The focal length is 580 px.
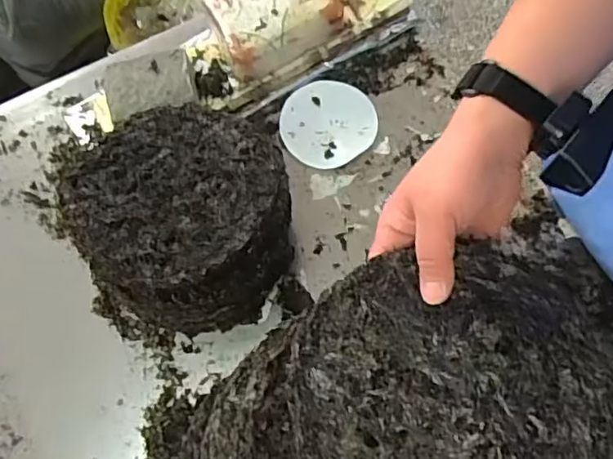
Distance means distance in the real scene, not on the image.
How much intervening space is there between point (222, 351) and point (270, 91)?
321 mm

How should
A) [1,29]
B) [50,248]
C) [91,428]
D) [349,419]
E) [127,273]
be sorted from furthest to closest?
1. [1,29]
2. [50,248]
3. [91,428]
4. [127,273]
5. [349,419]

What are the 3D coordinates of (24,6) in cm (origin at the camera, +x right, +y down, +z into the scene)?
(-38.5, -30.5, 79.9)

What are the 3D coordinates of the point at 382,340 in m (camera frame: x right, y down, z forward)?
(0.047, 0.070, 0.366)

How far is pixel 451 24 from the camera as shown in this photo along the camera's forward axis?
153.0 cm

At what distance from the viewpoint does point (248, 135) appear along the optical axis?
57.1 cm

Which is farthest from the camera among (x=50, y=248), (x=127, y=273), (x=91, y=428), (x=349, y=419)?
(x=50, y=248)

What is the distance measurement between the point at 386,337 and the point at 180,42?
1.855 ft

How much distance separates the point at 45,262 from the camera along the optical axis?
26.79 inches

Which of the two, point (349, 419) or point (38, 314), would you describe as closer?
point (349, 419)

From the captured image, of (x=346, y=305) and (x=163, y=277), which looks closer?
(x=346, y=305)

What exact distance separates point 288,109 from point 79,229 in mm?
314

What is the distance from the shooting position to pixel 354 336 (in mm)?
367

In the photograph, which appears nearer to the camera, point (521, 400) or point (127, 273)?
point (521, 400)

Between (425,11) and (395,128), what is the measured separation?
3.247 ft

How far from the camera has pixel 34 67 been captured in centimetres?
95.7

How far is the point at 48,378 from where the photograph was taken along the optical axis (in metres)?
0.632

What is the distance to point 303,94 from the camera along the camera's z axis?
731 mm

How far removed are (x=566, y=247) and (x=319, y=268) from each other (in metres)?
0.277

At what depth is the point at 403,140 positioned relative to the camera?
710 mm

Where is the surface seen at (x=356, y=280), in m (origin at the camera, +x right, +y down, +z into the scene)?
(0.033, 0.033, 0.379)

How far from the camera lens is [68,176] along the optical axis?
1.762ft

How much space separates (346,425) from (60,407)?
397mm
